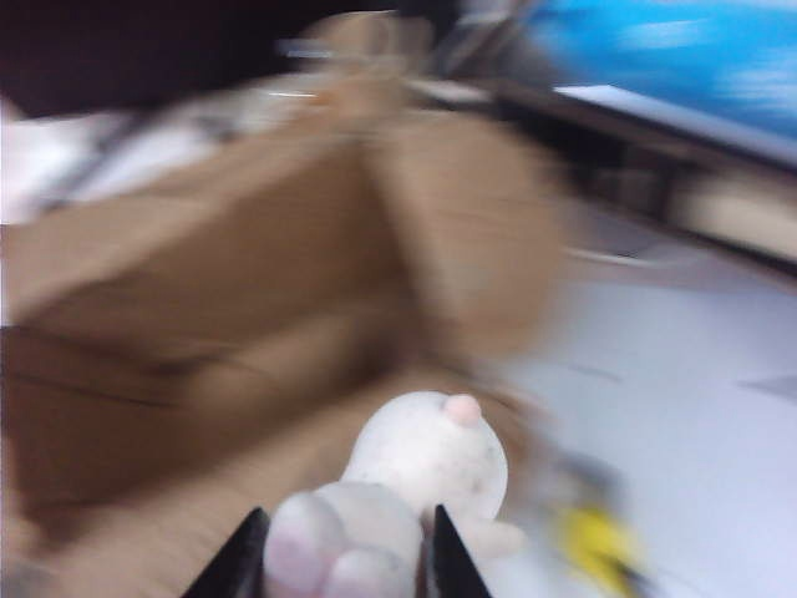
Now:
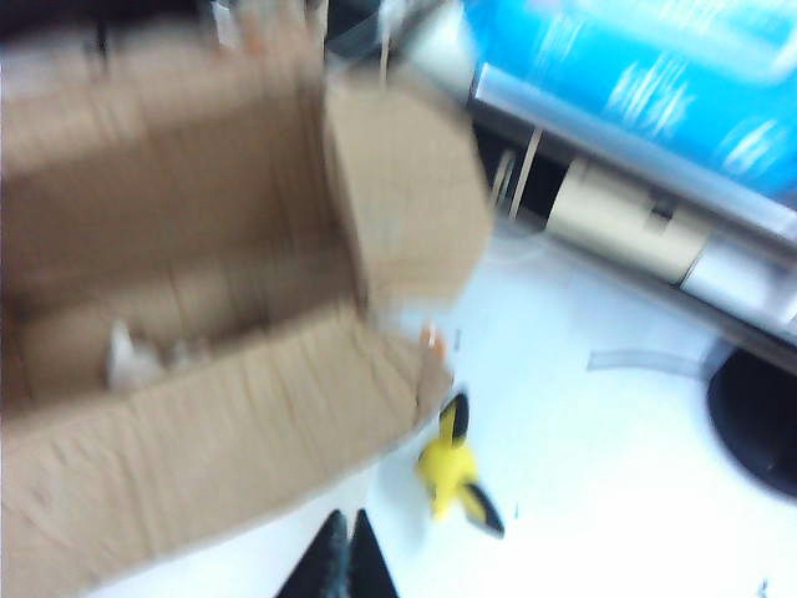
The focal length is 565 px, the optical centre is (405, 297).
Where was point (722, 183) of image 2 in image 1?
out of view
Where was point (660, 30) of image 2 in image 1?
out of view
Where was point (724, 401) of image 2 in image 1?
out of view
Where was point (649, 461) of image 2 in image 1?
out of view
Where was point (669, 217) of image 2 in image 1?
out of view
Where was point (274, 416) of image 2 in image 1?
hidden
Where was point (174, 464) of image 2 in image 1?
hidden
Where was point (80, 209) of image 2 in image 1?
[196, 283]
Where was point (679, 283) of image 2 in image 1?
out of view
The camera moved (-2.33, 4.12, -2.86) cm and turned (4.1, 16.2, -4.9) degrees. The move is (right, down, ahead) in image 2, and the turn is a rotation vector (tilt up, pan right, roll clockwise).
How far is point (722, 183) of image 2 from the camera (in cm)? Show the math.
Match in image 1: out of view, so can't triangulate
Depth by eye ~ 28.9 cm
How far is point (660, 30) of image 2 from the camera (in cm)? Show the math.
Match in image 1: out of view, so can't triangulate
Depth by eye ~ 28.6 cm
